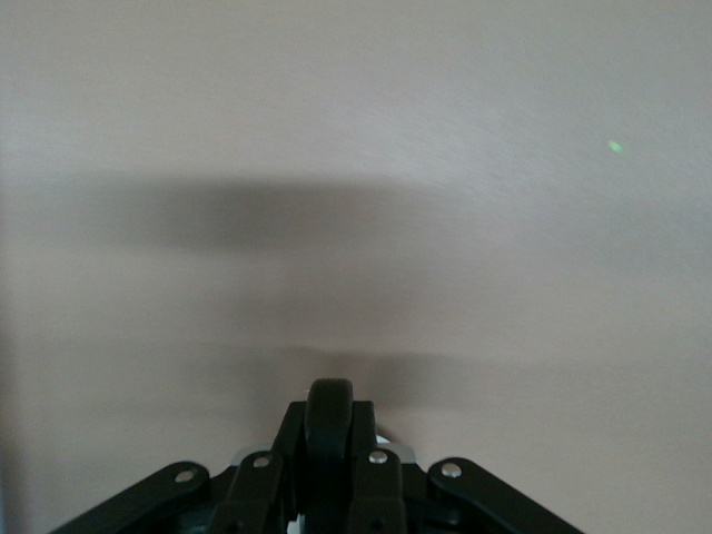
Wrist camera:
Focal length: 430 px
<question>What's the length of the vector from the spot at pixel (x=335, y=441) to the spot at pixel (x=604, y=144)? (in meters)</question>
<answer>0.165 m</answer>
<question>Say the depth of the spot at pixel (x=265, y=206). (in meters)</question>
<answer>0.192 m</answer>
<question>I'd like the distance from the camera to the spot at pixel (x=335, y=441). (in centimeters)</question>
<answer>12.8 cm</answer>
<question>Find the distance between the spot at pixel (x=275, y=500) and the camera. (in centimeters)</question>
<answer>9.8 cm</answer>
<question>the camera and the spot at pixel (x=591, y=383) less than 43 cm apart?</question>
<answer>yes</answer>
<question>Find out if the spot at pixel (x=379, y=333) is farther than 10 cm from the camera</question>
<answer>yes</answer>
